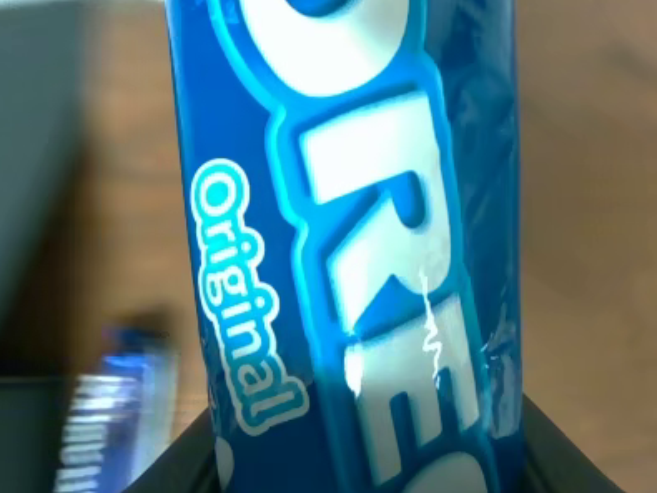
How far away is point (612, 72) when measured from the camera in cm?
29.3

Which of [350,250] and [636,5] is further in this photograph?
[636,5]

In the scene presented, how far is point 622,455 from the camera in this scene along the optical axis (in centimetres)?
25.4

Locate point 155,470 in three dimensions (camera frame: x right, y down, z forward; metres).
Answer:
(-0.021, 0.028, 0.069)

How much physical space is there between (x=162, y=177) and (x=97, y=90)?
7.5cm

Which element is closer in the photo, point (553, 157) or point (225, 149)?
point (225, 149)

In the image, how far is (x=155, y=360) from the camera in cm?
28.1

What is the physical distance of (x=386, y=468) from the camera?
0.061 m

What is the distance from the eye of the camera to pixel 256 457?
64mm

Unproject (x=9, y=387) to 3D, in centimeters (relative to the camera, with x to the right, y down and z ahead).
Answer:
(-14.2, 6.2, 25.0)

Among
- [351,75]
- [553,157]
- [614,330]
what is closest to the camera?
[351,75]

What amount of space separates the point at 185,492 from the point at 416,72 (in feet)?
0.190

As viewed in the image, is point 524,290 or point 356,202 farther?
point 524,290

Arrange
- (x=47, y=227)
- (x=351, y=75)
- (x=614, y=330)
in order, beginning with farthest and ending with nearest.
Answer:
(x=47, y=227) → (x=614, y=330) → (x=351, y=75)

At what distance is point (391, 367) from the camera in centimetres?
6.0

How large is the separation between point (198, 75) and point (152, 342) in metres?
0.244

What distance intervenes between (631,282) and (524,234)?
0.193ft

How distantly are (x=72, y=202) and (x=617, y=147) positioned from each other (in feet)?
1.027

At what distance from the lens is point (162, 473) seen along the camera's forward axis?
0.225 ft

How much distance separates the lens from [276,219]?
60 mm

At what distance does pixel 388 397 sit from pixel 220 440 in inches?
0.87

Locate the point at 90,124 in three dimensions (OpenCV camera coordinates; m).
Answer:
(-0.144, -0.075, 0.334)

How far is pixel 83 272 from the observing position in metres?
0.315
